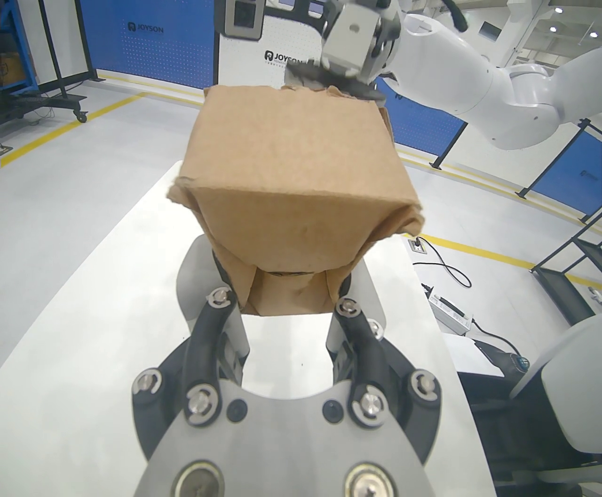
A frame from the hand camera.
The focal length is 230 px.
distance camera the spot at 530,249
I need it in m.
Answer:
2.0 m, roughly.
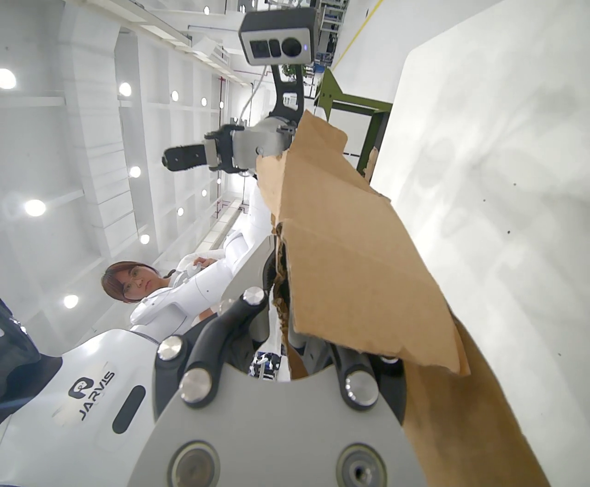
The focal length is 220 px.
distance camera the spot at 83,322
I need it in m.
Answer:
3.7 m, roughly.
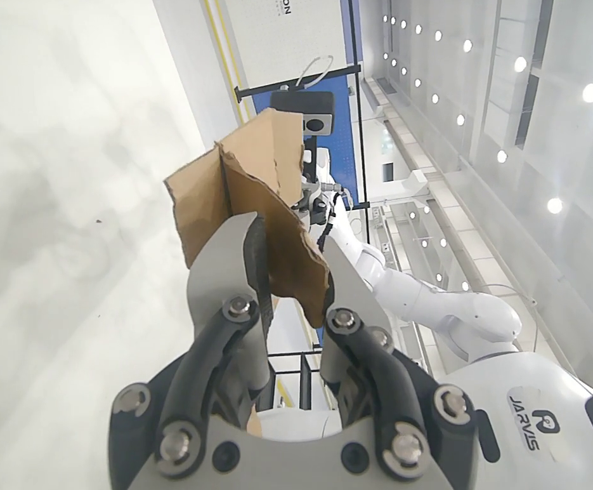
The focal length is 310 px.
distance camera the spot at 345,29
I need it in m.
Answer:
2.6 m, roughly.
